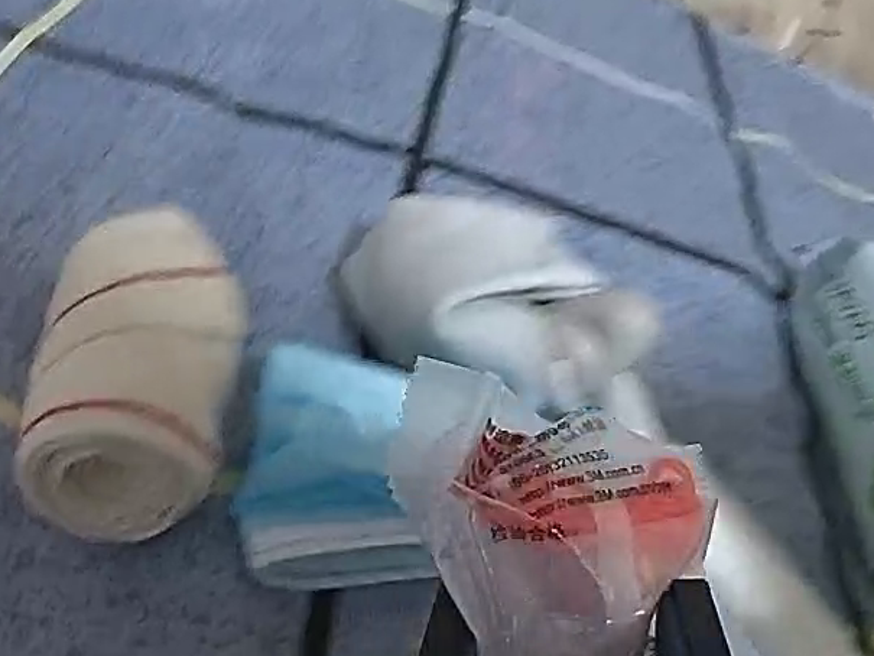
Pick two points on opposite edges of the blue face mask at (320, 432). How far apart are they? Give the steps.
Physical size ≈ 5.8 cm
Opposite edges: (311, 346), (338, 590)
Apparent size = √((338 − 311)² + (590 − 346)²) = 245 px
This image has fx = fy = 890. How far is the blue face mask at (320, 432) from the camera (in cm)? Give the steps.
Distance from the camera = focal length × physical size / apparent size = 890 × 5.8 / 245 = 21.1 cm
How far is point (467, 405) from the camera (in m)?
0.126
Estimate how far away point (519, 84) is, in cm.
40.3
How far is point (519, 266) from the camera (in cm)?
22.2
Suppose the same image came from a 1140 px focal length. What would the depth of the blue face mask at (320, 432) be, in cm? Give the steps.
Distance from the camera = focal length × physical size / apparent size = 1140 × 5.8 / 245 = 27.0 cm
